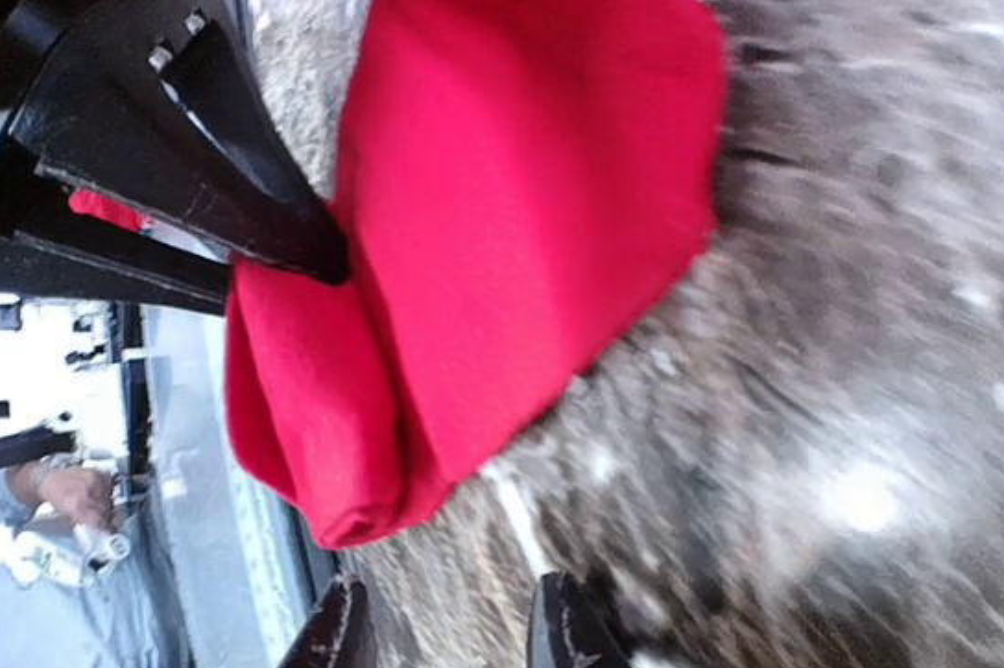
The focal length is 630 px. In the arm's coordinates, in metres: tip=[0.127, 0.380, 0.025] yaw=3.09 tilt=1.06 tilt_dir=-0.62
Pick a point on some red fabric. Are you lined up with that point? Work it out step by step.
Red fabric: pixel (536, 102)
Going straight down, the gripper lands at: (559, 579)
Offset right in the image ~ 0.000 m
Offset up in the image ~ 0.068 m
Image right, in the arm's axes = (cos(yaw), sin(yaw)) = (cos(3.09), sin(3.09)) = (-0.999, 0.052)
Image up, in the arm's axes = (-sin(yaw), cos(yaw)) = (-0.052, -0.999)
Move = offset right * image right + offset up * image up = 0.000 * (-0.999, 0.052) + 0.068 * (-0.052, -0.999) = (-0.004, -0.068) m
Target = tip + move = (0.127, 0.380) + (-0.004, -0.068) = (0.123, 0.312) m
Length of the move = sqrt((-0.004)**2 + (-0.068)**2) = 0.068 m
Lined up (within 0.02 m)? 0.068 >= 0.02, so no
